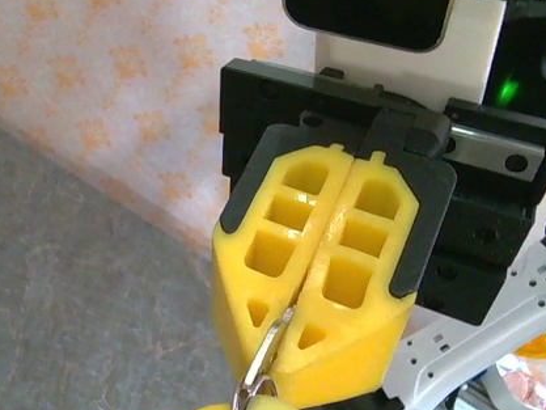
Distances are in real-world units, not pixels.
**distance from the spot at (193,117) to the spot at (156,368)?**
36.3cm

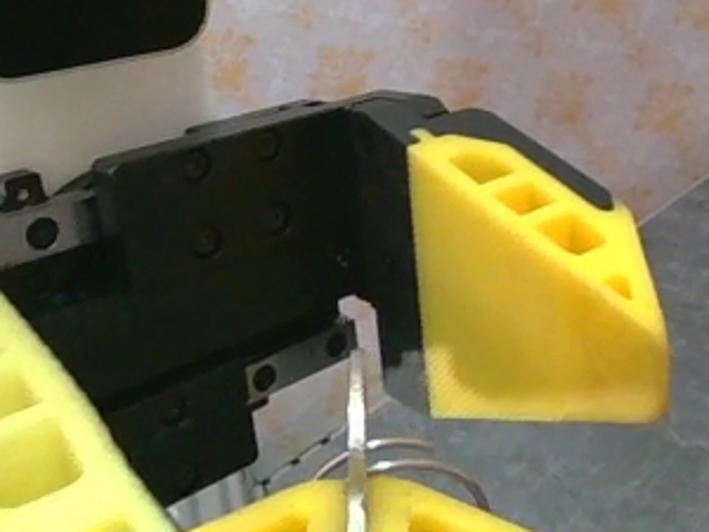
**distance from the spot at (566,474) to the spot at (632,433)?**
4.8cm

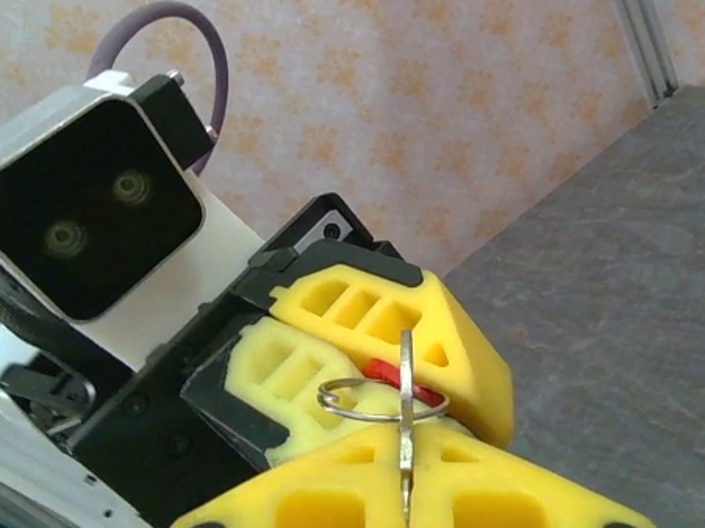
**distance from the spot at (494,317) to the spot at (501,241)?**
13.7cm

